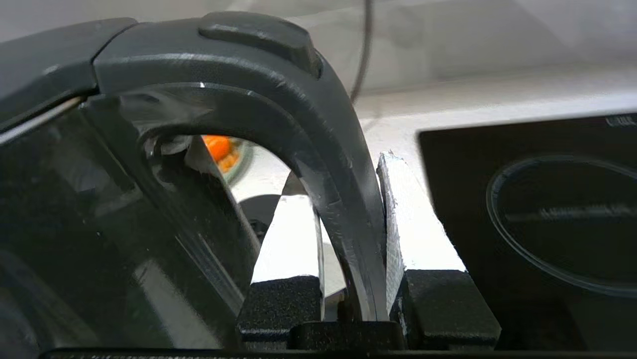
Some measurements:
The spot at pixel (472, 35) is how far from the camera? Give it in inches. About 17.7 in.
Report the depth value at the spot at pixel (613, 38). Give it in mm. Roughly 439 mm from the viewpoint.
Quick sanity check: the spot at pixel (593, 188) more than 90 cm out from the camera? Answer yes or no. No
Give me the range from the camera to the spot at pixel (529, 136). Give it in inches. 18.2 in, roughly.
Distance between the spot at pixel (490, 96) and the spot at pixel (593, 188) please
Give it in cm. Around 19.6 cm.
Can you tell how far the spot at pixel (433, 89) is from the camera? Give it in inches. Depth: 20.1 in.
